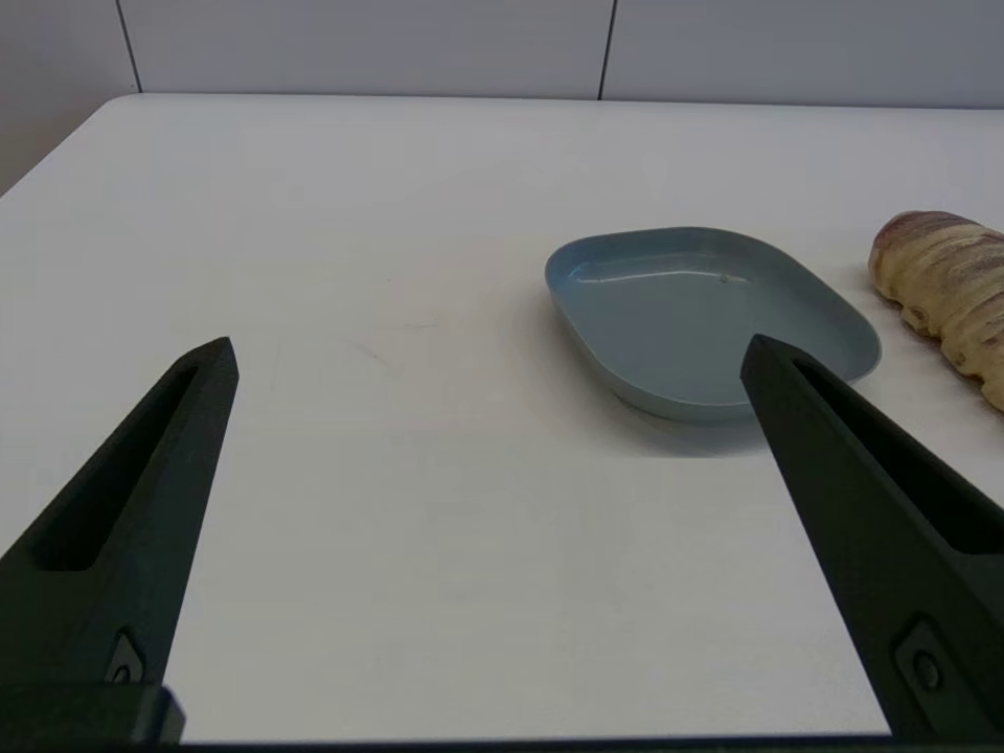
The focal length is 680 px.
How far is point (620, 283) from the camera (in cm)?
35.6
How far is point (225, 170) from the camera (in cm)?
47.2
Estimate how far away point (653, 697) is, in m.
0.196
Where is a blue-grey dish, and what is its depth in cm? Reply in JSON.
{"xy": [668, 294], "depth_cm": 35.0}
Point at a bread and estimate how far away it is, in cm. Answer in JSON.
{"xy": [984, 294], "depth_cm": 29.8}
